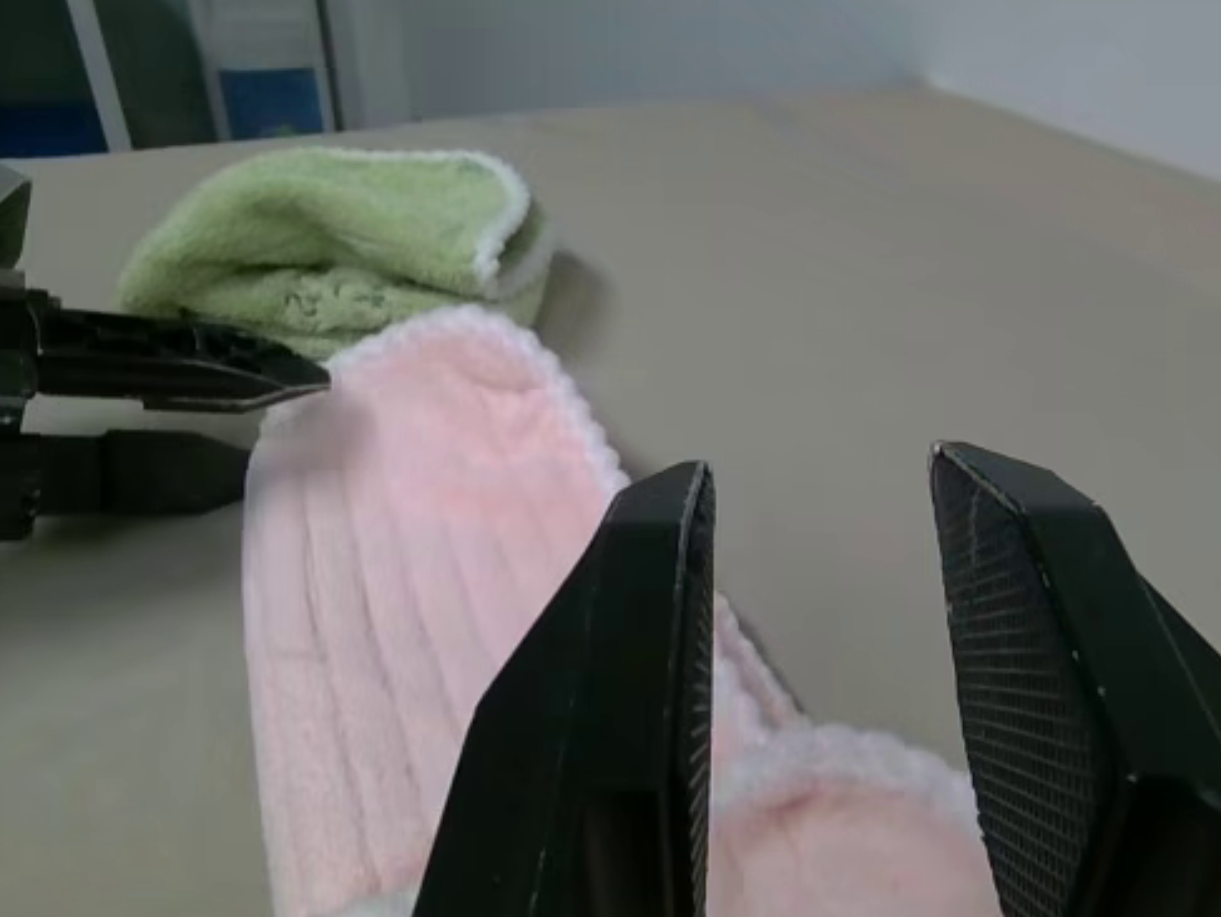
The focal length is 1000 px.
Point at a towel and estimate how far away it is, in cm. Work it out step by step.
Location: (305, 247)
Endpoints: (134, 253), (551, 253)
Size in the image = 551 - 134 = 417 px
Physical size: about 15.5 cm
Distance = focal length * physical size / size in the image = 1000 * 15.5 / 417 = 37.2 cm
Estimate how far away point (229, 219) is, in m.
0.372
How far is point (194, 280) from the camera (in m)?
0.373
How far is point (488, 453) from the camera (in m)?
0.295
